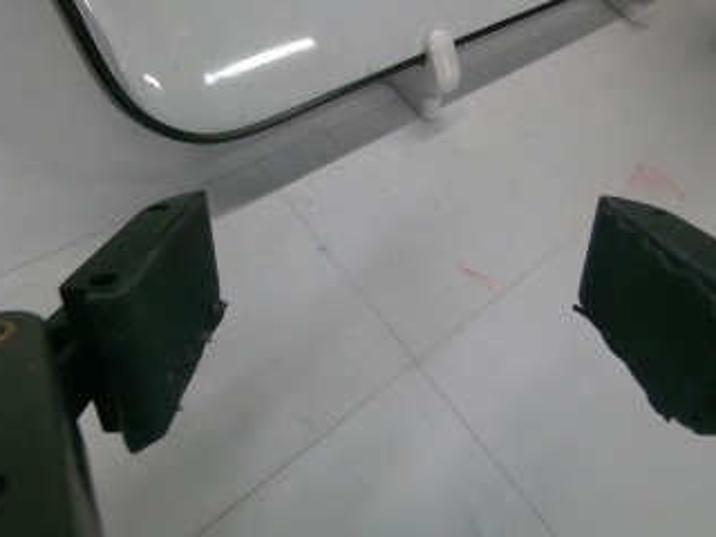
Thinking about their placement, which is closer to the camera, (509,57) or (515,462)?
(515,462)

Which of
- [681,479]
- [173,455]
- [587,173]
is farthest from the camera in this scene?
[587,173]

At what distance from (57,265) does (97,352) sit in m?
0.092

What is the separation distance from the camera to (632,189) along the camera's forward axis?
21.5 cm

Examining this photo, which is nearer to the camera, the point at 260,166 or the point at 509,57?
the point at 260,166

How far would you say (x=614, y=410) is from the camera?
163 mm

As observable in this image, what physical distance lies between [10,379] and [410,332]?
0.117 meters

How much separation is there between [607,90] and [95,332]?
0.855ft

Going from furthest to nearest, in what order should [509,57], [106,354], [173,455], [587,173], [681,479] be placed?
[509,57], [587,173], [681,479], [173,455], [106,354]

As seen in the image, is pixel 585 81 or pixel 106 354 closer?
pixel 106 354

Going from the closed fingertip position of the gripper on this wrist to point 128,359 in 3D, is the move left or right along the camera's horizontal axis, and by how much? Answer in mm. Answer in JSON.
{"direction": "left", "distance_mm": 42}

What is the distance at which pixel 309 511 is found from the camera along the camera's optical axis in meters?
0.131

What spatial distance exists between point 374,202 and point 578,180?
0.314ft

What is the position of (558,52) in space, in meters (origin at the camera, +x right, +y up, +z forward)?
(0.105, 0.113, 0.251)

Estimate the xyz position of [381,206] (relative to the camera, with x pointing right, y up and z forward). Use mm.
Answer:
(9, 23, 183)

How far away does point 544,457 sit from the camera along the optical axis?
151mm

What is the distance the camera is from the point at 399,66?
18.0cm

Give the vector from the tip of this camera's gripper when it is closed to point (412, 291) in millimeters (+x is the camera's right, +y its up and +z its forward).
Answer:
(11, -13, 61)

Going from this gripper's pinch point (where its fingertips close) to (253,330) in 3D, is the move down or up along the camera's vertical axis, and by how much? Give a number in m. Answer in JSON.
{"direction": "down", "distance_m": 0.024}

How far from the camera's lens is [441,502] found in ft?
0.456

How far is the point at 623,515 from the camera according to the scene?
5.80 inches

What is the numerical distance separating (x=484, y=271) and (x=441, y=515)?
0.084 metres

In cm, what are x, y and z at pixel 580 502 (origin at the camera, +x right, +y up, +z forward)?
(6.9, -7.2, 14.7)

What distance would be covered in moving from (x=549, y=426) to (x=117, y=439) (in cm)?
12.9

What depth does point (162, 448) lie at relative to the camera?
5.19 inches

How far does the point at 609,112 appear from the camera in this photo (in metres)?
0.237

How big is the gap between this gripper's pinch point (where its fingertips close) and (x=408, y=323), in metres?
0.061
